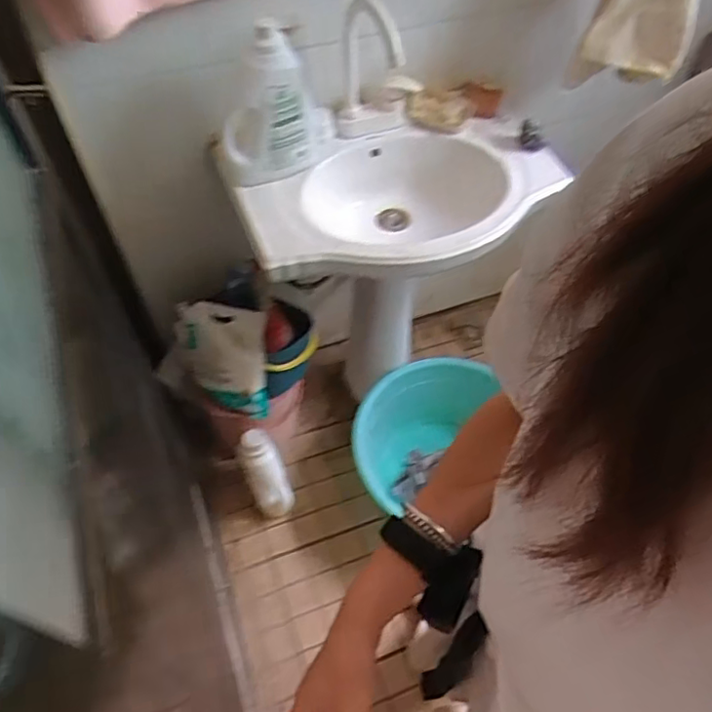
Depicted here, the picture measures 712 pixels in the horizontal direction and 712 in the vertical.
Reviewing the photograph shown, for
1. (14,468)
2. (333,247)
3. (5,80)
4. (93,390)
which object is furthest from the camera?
(93,390)

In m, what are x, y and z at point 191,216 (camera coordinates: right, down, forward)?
(-0.354, -0.301, 1.287)

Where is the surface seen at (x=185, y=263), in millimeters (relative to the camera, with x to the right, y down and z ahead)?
(-386, -209, 1357)

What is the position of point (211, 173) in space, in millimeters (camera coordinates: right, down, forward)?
(-296, -373, 1221)

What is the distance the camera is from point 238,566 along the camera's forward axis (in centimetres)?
139.6

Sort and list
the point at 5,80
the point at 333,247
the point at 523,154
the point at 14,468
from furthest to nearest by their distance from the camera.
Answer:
the point at 523,154
the point at 333,247
the point at 5,80
the point at 14,468

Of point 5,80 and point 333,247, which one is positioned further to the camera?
point 333,247

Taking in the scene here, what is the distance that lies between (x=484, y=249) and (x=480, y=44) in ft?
1.544

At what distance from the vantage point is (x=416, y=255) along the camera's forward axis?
1000 millimetres

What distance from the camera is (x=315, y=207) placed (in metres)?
1.153

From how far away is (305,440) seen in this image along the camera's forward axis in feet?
5.385

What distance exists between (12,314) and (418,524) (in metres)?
0.383

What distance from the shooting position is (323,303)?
5.030 feet

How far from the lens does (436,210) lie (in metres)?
1.286

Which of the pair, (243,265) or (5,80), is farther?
(243,265)

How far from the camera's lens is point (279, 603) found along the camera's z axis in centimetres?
136.6

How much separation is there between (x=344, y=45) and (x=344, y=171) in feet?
0.742

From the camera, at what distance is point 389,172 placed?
1223 mm

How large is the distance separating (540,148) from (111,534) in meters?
1.173

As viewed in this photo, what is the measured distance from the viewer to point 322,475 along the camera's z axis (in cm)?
157.8

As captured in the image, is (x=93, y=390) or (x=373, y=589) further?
(x=93, y=390)

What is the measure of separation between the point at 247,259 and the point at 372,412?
494 mm

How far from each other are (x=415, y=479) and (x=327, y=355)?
0.482 m
